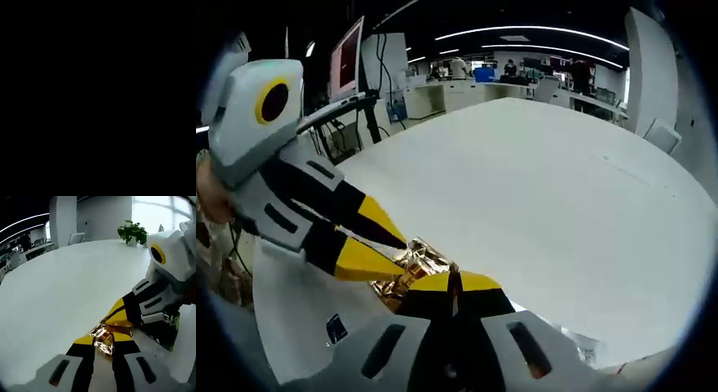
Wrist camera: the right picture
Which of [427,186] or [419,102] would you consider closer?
[427,186]

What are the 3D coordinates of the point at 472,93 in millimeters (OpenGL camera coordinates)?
(247, 1488, -2173)

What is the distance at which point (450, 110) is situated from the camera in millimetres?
2594

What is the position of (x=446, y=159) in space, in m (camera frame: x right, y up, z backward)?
(-0.013, 0.060, -0.277)

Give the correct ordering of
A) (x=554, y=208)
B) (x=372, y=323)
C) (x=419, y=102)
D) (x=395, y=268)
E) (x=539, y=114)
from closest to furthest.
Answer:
(x=372, y=323)
(x=395, y=268)
(x=554, y=208)
(x=539, y=114)
(x=419, y=102)

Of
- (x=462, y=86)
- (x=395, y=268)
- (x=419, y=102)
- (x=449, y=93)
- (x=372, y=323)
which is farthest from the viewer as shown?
(x=419, y=102)

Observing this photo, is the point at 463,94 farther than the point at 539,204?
Yes

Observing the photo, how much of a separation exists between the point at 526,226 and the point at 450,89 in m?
2.81

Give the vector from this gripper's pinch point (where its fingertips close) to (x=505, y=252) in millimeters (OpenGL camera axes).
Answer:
(32, 8, -11)

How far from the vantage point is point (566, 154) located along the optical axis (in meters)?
0.27

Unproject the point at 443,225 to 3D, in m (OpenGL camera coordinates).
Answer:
(-0.011, -0.029, -0.169)

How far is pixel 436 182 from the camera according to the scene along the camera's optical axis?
0.23 metres

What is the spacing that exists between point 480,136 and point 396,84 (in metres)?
3.69

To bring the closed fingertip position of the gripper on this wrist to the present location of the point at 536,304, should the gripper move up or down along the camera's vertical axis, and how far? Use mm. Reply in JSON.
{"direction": "down", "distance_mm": 24}

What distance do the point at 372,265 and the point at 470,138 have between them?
1.025 feet

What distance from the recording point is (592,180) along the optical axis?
203 mm

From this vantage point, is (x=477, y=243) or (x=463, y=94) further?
(x=463, y=94)

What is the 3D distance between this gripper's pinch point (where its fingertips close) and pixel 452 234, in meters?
0.04

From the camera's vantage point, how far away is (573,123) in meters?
0.44

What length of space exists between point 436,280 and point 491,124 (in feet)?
1.35

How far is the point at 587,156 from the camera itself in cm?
26.1

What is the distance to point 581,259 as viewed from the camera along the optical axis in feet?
0.38

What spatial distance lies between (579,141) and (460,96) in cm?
244.9

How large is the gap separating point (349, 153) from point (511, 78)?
2.40 meters

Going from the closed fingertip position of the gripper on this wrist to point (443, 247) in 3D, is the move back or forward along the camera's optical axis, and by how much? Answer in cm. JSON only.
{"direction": "forward", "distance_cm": 2.1}

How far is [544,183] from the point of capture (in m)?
0.21

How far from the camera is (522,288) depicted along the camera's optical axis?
11.0 cm
